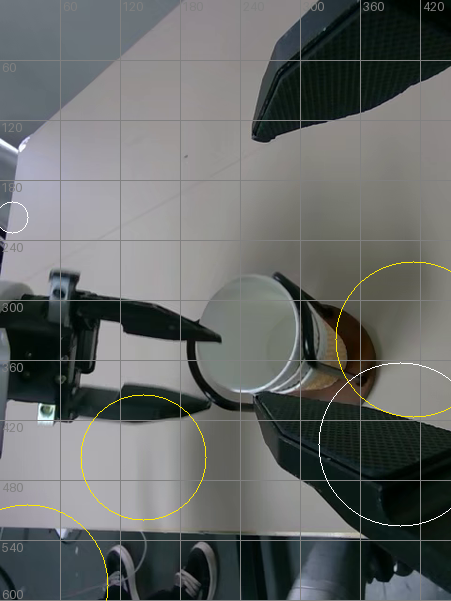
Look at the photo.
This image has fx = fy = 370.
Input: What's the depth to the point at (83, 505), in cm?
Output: roughly 44.5 cm
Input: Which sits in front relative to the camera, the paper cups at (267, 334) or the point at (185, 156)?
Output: the paper cups at (267, 334)
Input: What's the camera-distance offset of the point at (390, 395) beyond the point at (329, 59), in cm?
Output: roughly 21.7 cm
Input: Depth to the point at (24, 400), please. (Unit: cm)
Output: roughly 19.0 cm
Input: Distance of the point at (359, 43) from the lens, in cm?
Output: roughly 6.6 cm
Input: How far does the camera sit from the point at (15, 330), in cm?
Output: roughly 17.8 cm
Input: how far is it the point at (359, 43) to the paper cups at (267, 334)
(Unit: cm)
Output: roughly 23.1 cm
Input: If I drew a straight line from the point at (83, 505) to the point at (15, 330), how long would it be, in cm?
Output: roughly 36.2 cm
